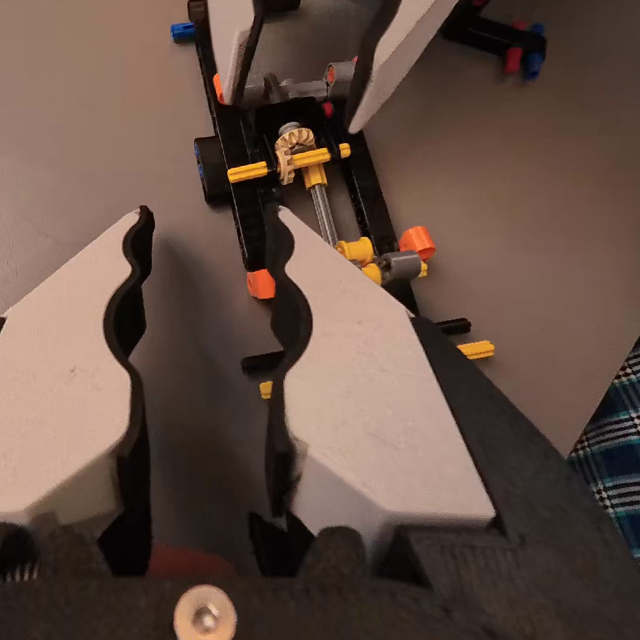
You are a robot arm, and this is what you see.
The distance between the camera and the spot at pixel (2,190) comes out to 14.1 cm.
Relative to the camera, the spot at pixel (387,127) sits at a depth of 18.8 cm.
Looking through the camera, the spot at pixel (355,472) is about 7.2 cm away.
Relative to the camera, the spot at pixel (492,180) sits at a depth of 19.6 cm.
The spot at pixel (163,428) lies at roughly 14.5 cm from the camera.
